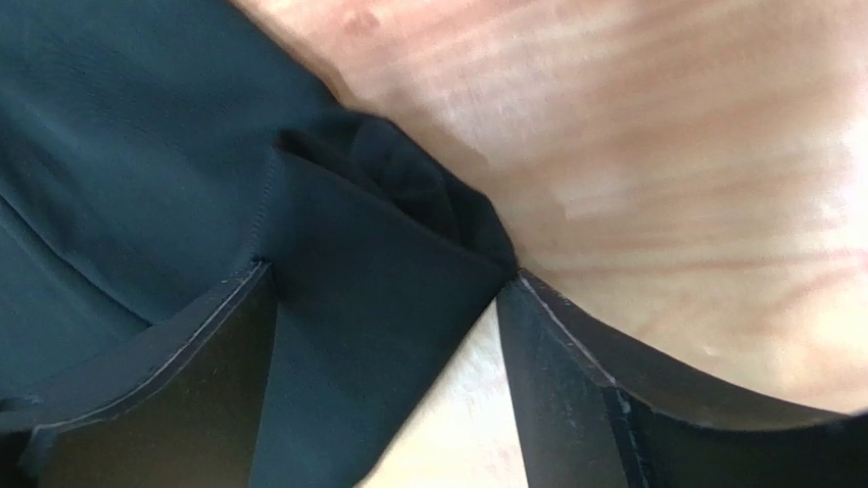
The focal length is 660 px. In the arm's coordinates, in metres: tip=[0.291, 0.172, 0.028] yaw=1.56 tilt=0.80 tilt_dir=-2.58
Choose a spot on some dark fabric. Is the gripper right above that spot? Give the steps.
Dark fabric: pixel (54, 142)
Spot straight below the gripper: (397, 279)
Gap right in the picture ≈ -0.121 m
Gap up in the picture ≈ 0.025 m
Picture right, in the arm's axes = (cos(yaw), sin(yaw)) = (cos(1.56), sin(1.56)) = (0.011, 1.000)
Picture up, in the arm's axes = (-sin(yaw), cos(yaw)) = (-1.000, 0.011)
Move = gap right × picture right + gap up × picture up = -0.121 × (0.011, 1.000) + 0.025 × (-1.000, 0.011) = (-0.026, -0.121) m
Target = tip + move = (0.291, 0.172) + (-0.026, -0.121) = (0.265, 0.051) m
Length of the move = √((-0.026)² + (-0.121)²) = 0.124 m
Lined up (within 0.02 m)? 0.124 ≥ 0.02, so no
